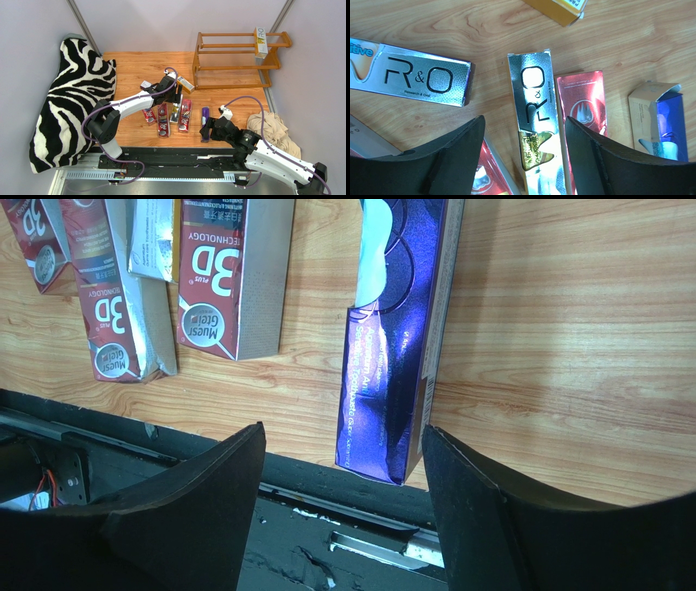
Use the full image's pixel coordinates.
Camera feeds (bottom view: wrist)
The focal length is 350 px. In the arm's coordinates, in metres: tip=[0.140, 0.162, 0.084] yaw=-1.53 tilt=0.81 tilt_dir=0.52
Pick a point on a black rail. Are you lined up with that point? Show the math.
Black rail: at (351, 526)
Where the gripper would land, going straight down: (365, 420)
Gap right in the picture: about -0.032 m
Gap up in the picture: about -0.094 m
Picture right, in the arm's axes = (cos(yaw), sin(yaw)) = (cos(-1.53), sin(-1.53)) = (0.041, -0.999)
Picture up, in the arm's axes = (-sin(yaw), cos(yaw)) = (0.999, 0.041)
Move = gap right * picture right + gap up * picture up = -0.032 * (0.041, -0.999) + (-0.094) * (0.999, 0.041) = (-0.095, 0.028) m
Goal = tip + move = (0.140, 0.162) + (-0.095, 0.028) = (0.045, 0.190) m
Length of the move = sqrt((-0.095)^2 + 0.028^2) = 0.099 m
Lined up (within 0.02 m)? 0.099 >= 0.02, so no
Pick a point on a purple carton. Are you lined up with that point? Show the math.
Purple carton: at (397, 354)
Where the gripper would land, going straight down: (365, 420)
Gap right in the picture: about 0.015 m
Gap up in the picture: about 0.032 m
Picture right, in the arm's axes = (cos(yaw), sin(yaw)) = (cos(-1.53), sin(-1.53)) = (0.041, -0.999)
Picture up, in the arm's axes = (-sin(yaw), cos(yaw)) = (0.999, 0.041)
Move = gap right * picture right + gap up * picture up = 0.015 * (0.041, -0.999) + 0.032 * (0.999, 0.041) = (0.033, -0.014) m
Goal = tip + move = (0.140, 0.162) + (0.033, -0.014) = (0.173, 0.148) m
Length of the move = sqrt(0.033^2 + (-0.014)^2) = 0.036 m
Lined up (within 0.02 m)? 0.036 >= 0.02, so no
